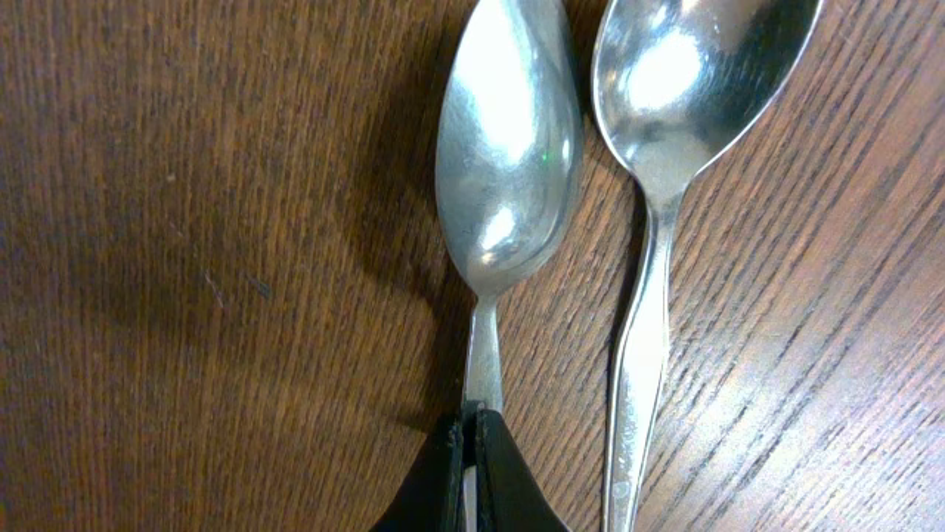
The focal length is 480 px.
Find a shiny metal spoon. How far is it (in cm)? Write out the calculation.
Location: (510, 142)
Edge pixels: (437, 206), (573, 206)
Size in the image = 573 − 437 = 136 px
Real size ≈ 2.2 cm
Distance = focal length × real size ÷ size in the image = 480 × 2.2 ÷ 136 = 7.8 cm
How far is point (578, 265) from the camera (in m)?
0.085
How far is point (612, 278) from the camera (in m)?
0.086
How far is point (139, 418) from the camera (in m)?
0.101
